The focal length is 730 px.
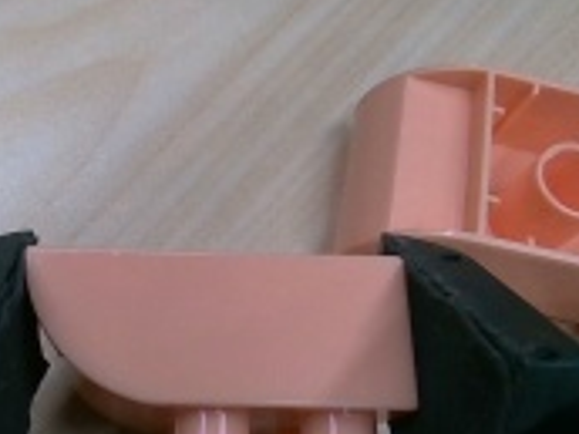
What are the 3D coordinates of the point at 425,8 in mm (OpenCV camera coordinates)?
(27, -43, 162)

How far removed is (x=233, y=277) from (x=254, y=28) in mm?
81

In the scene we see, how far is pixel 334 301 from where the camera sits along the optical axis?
8.4 cm

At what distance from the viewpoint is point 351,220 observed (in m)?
0.126

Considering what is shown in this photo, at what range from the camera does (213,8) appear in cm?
15.0

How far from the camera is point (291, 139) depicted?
0.141 meters

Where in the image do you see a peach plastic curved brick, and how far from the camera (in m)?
[223,334], 0.079 m

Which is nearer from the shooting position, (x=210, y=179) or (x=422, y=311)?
(x=422, y=311)

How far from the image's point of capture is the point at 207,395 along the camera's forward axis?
76mm

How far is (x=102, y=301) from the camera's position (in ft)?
0.257

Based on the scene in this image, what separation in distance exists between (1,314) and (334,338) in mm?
37

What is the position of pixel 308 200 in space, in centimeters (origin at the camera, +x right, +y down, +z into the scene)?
(0.3, -0.3, 13.6)

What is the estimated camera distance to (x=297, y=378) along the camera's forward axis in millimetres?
79

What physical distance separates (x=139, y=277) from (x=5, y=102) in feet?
0.225

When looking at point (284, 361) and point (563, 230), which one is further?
point (563, 230)

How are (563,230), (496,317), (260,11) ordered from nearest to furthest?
1. (496,317)
2. (563,230)
3. (260,11)

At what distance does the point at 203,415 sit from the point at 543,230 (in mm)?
69

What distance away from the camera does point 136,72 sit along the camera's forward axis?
140mm
